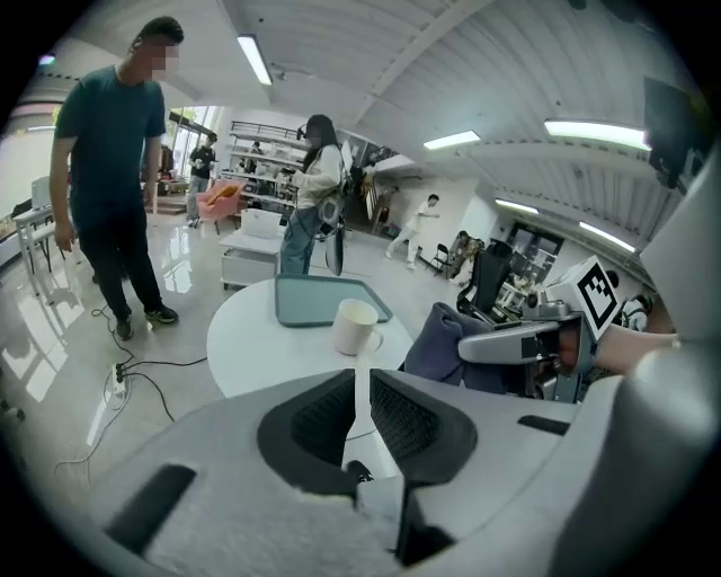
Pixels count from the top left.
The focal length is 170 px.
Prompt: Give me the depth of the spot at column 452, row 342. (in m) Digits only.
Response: 0.15

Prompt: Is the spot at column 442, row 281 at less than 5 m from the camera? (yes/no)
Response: yes

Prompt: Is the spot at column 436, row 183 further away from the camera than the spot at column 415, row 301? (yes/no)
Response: yes

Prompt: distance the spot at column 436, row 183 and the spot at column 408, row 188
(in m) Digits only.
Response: 0.98

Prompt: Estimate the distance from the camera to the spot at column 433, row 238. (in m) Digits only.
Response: 4.30

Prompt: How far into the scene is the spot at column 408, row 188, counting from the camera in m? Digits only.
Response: 4.82

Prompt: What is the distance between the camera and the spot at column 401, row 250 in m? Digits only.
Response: 4.53

